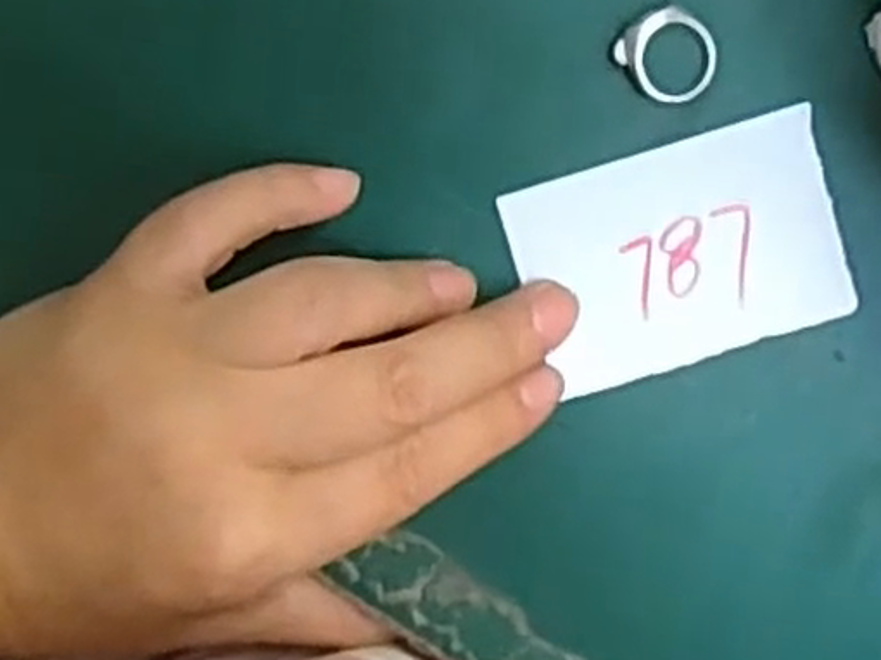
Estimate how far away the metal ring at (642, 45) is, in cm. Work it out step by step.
Edge pixels: (632, 21), (704, 93)
True span ≈ 2.3 cm
Apparent span = √((704 - 632)² + (93 - 21)²) = 102 px
Focal length ≈ 1300 px
Depth = focal length × true span / apparent span = 1300 × 2.3 / 102 = 29.3 cm
